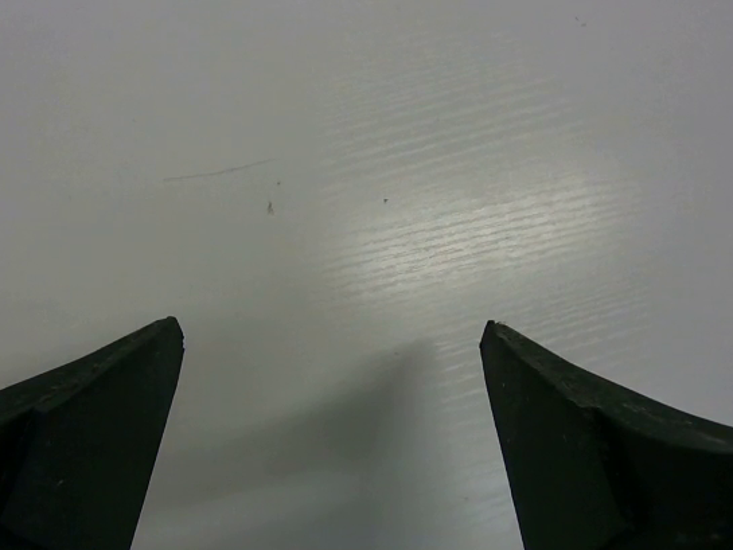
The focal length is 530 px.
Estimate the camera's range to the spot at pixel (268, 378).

178 millimeters

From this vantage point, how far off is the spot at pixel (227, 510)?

172 millimeters

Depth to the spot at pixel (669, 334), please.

200 millimeters

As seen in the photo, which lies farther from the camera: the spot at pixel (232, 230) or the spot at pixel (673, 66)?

The spot at pixel (673, 66)

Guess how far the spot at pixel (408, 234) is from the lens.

189 millimeters

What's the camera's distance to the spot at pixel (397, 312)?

186 millimeters

